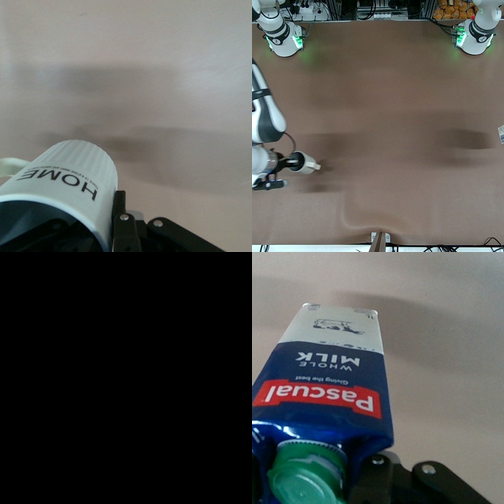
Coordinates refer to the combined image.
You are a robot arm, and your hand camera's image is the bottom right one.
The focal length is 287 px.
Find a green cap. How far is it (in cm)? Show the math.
Pixel: (309, 482)
Edge pixels: (267, 476), (345, 476)
Apparent size = 345 − 267 = 78 px
True size ≈ 3.0 cm
Distance = focal length × true size ÷ apparent size = 287 × 3.0 ÷ 78 = 11.0 cm
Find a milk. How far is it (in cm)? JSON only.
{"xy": [319, 386], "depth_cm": 12.7}
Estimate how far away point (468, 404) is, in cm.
48.5
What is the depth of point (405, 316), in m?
0.435
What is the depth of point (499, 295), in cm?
41.5
